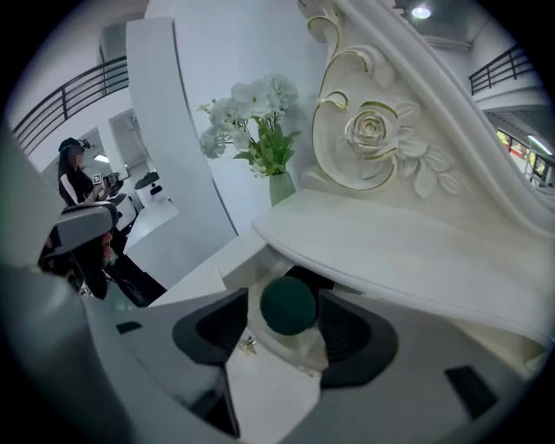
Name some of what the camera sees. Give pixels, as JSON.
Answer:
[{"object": "dark green round makeup sponge", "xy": [288, 305]}, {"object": "person", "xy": [75, 179]}]

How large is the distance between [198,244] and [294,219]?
74.6cm

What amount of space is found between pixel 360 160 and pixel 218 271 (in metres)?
0.23

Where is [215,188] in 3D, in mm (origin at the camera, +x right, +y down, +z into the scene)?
(-360, -211, 691)

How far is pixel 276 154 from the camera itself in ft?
0.60

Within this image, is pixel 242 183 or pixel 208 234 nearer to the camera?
pixel 242 183

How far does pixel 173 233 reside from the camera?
1.954ft

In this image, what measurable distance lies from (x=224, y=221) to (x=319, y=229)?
75.4cm

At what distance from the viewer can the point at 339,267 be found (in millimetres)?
103

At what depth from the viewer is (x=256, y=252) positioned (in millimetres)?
176

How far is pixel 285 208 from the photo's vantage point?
0.655 ft

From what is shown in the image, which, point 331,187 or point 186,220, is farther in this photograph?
point 186,220

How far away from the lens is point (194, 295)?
0.662 ft

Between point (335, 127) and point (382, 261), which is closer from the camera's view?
point (382, 261)

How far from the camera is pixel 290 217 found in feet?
0.58

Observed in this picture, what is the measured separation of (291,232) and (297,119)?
0.22 meters

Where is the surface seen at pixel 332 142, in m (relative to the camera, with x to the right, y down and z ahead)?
(0.075, -0.116, 0.158)

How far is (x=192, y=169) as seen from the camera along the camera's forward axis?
56.9cm
